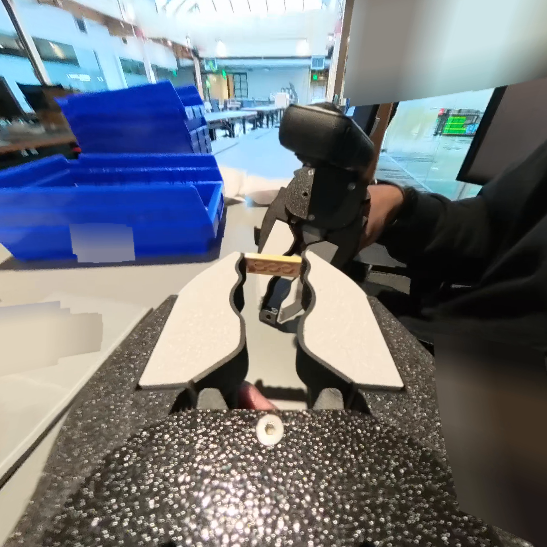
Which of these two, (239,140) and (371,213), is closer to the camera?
(371,213)

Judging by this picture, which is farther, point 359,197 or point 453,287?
point 453,287

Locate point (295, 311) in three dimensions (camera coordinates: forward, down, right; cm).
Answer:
(22.0, 3.6, 2.1)

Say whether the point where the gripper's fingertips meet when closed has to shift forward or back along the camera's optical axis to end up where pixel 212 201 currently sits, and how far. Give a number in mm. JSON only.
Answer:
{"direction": "forward", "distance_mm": 237}

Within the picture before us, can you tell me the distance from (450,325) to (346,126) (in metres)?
0.249

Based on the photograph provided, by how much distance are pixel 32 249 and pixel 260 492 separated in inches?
17.09

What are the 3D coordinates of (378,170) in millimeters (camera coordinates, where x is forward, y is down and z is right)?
(4019, -1809, 1839)

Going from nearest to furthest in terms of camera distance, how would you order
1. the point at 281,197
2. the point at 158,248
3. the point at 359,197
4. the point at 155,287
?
the point at 359,197 → the point at 281,197 → the point at 155,287 → the point at 158,248

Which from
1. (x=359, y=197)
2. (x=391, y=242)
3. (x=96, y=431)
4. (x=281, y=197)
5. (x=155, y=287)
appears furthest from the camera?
(x=391, y=242)

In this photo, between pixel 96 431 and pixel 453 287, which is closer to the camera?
pixel 96 431

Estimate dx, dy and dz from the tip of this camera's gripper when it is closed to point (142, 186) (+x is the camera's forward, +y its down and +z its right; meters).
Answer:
(0.129, -0.092, -0.155)

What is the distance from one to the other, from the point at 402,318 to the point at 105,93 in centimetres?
75.0

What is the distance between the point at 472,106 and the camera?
254.6 cm

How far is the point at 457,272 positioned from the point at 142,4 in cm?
768.9

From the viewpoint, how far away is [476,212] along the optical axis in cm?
30.5

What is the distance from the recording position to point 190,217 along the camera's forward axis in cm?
30.5

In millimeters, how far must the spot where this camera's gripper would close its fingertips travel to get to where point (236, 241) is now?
247

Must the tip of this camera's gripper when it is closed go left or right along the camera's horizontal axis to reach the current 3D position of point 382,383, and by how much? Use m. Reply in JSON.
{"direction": "right", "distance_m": 0.030}

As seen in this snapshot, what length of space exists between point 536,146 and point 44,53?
305.14 inches

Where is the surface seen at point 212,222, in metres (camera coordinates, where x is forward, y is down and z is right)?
(0.320, -0.072, -0.084)

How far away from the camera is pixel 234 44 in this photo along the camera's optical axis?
4.960 metres

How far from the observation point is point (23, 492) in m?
0.135

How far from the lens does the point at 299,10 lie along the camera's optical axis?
4545 millimetres

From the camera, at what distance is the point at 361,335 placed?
7.6 centimetres

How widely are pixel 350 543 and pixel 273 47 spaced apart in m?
6.896

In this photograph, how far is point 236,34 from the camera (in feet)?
15.954

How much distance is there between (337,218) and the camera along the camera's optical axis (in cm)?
20.1
